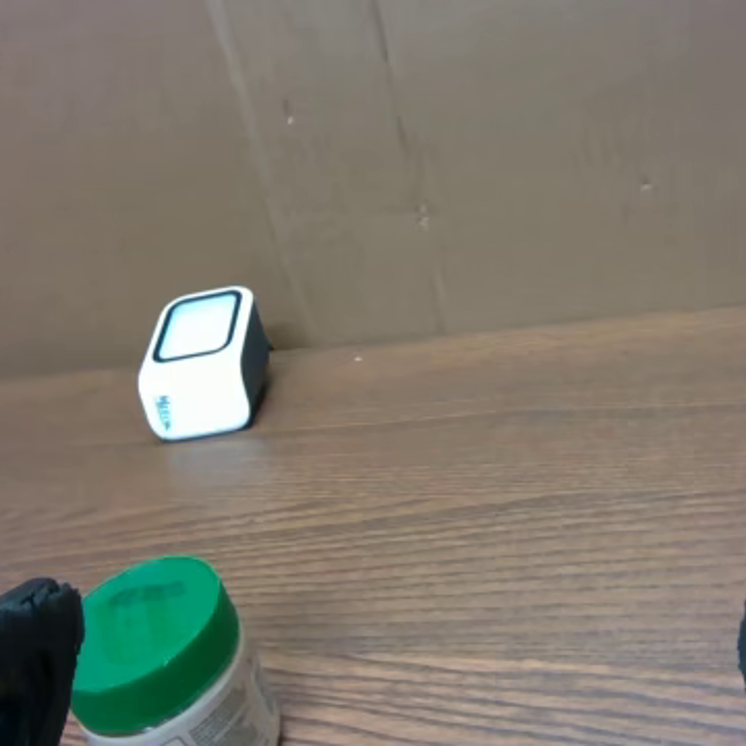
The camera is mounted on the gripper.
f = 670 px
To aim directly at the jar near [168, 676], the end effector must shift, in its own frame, down.
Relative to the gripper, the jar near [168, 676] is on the left.
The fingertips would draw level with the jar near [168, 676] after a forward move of 4 in.
